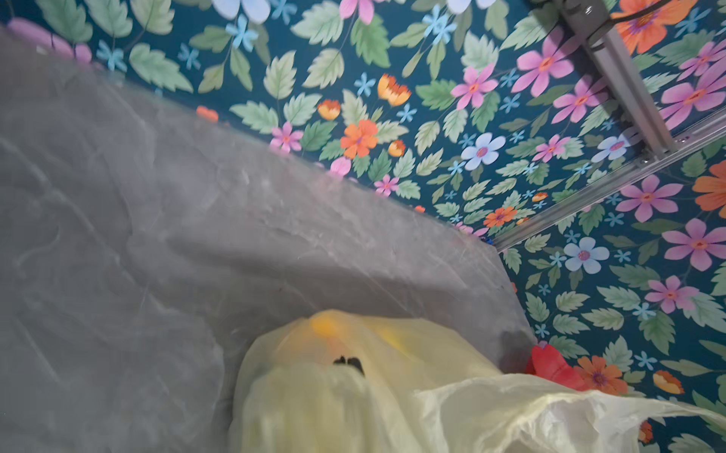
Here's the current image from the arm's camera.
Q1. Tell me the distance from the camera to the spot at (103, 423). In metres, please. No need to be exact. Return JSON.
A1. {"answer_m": 0.20}

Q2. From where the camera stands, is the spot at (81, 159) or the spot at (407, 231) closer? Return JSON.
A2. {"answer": "spot at (81, 159)"}

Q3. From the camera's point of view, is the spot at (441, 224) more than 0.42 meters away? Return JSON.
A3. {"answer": true}

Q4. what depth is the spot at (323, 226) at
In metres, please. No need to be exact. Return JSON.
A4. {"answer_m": 0.43}

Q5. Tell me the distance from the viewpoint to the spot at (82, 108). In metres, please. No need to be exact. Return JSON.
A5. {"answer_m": 0.31}

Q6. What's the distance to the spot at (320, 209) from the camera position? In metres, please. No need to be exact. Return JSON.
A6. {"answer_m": 0.45}

